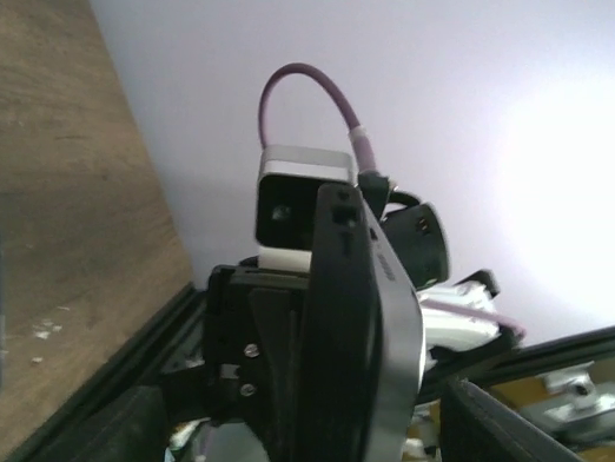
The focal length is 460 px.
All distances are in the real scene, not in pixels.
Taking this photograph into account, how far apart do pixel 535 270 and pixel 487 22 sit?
1.384 feet

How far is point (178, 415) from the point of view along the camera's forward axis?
0.526 m

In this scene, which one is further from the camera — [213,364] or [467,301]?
[467,301]

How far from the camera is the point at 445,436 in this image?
0.094 meters

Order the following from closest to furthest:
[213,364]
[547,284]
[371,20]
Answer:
[213,364], [371,20], [547,284]

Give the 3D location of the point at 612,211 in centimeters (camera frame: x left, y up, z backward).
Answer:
(-51.3, 3.3, -78.0)

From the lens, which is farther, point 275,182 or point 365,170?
point 365,170

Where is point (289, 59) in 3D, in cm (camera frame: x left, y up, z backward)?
(3.1, 28.6, -77.5)

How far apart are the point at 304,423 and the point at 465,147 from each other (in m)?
0.768

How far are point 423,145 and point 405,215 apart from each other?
19.77 inches

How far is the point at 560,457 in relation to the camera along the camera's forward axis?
61 mm

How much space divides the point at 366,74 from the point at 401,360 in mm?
752

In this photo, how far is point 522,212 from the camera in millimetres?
792

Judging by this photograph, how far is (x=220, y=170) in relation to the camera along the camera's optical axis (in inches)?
32.09

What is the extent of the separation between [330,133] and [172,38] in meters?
0.312

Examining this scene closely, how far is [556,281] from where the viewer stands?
81.5 centimetres

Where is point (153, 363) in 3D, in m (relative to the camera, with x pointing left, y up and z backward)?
(0.197, -0.169, -0.581)

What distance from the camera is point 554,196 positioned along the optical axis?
0.781 meters

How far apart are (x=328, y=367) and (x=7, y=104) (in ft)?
1.718

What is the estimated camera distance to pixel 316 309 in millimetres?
79

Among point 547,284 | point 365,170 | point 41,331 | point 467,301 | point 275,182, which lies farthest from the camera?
point 547,284

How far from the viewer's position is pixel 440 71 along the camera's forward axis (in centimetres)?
75.6

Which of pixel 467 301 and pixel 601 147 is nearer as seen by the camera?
pixel 467 301
